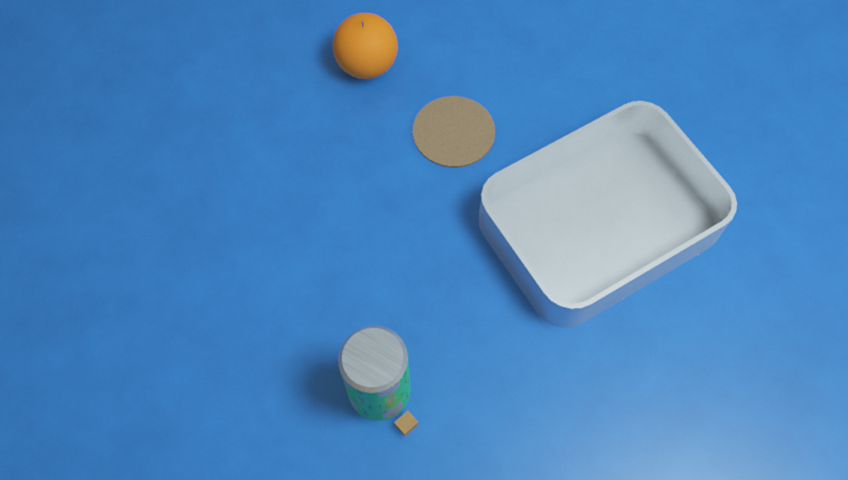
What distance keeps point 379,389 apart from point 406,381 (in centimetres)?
5.0

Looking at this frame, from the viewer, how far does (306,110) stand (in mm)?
1060

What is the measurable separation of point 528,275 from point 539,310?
0.050 meters

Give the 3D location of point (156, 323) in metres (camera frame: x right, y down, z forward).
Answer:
(-0.298, 0.093, 0.941)

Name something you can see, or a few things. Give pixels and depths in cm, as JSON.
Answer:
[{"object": "coaster", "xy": [453, 131], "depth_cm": 104.1}, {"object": "block", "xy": [406, 423], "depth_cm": 87.9}]

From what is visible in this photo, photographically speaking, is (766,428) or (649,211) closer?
(766,428)

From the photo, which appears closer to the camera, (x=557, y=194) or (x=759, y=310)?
(x=759, y=310)

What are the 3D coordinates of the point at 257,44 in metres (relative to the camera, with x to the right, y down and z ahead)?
(-0.218, -0.256, 1.105)

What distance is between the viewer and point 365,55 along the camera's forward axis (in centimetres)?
102.1

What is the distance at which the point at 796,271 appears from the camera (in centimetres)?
96.2

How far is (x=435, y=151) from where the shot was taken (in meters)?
1.029

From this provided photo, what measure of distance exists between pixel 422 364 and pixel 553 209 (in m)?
0.243

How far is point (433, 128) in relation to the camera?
3.421 ft

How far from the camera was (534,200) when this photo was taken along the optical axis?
1000mm

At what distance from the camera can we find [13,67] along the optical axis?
3.581 ft

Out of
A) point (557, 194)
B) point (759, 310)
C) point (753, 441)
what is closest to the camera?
point (753, 441)

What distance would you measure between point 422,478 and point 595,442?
0.604 ft

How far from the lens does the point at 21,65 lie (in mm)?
1093
